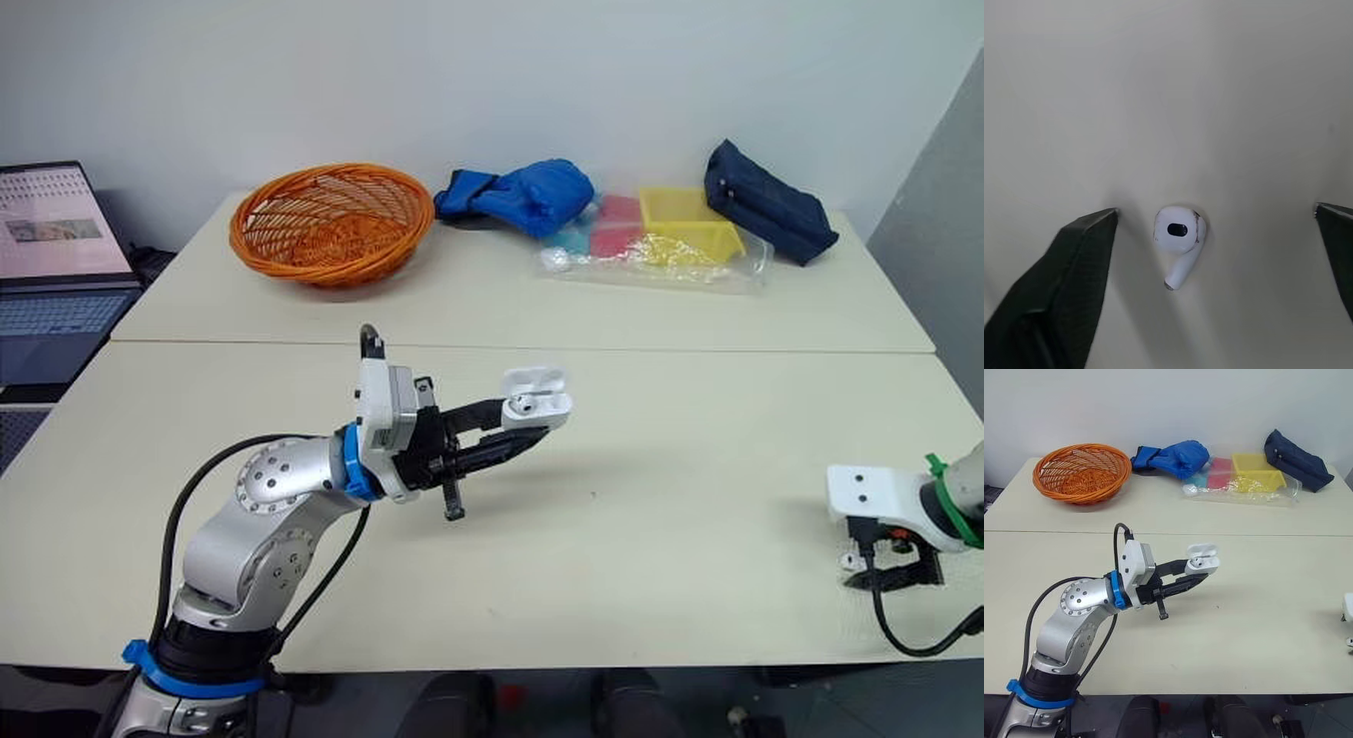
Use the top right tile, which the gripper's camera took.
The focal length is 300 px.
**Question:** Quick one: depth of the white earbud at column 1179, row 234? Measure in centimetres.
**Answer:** 9.7 centimetres

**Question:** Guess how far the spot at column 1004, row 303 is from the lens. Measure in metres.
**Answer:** 0.061 metres

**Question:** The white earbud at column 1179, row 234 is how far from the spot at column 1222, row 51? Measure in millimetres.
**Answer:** 57 millimetres

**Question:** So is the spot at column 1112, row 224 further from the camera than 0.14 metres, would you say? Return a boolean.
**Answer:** False

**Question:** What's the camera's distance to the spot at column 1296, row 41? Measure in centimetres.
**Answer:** 8.0 centimetres

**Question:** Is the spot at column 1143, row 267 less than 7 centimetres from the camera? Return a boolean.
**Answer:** False

